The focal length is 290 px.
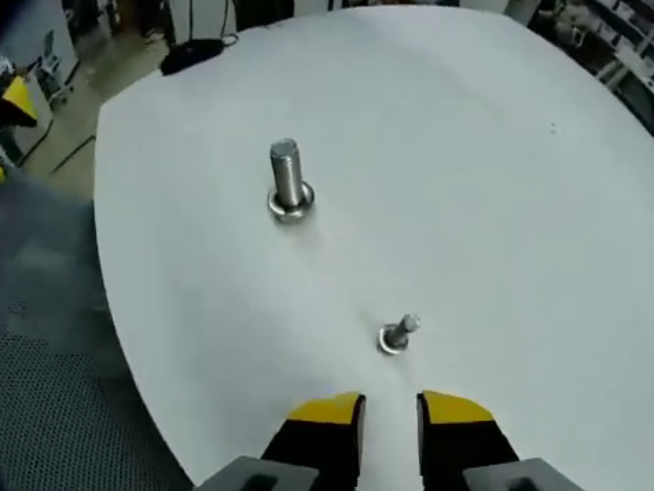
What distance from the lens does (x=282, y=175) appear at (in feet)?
0.645

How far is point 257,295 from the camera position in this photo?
21.1 cm

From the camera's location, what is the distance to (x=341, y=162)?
0.268 metres

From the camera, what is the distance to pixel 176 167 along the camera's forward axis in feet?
0.897

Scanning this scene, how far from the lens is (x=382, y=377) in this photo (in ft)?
0.598

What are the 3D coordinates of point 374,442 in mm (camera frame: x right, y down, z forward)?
(27, 132, 161)

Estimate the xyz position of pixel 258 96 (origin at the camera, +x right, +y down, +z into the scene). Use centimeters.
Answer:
(-9.1, -18.4, 32.3)

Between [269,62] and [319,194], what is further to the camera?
[269,62]

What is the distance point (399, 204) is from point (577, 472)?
0.310 metres

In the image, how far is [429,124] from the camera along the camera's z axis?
0.299 meters

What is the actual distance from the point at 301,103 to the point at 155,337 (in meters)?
0.282

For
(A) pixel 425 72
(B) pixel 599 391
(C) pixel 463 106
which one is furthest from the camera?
(A) pixel 425 72

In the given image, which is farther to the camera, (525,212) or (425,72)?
(425,72)

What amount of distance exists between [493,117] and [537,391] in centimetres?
33.5

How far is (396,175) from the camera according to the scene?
0.856 feet

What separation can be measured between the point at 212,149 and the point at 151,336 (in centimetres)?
19.2

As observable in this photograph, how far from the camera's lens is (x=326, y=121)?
11.66 inches

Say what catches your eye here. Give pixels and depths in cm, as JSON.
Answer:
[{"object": "large threaded steel stud", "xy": [286, 182], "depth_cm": 20.3}, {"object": "white oval counter", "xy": [577, 212], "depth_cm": 25.0}, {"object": "washer", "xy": [396, 336], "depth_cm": 17.4}]
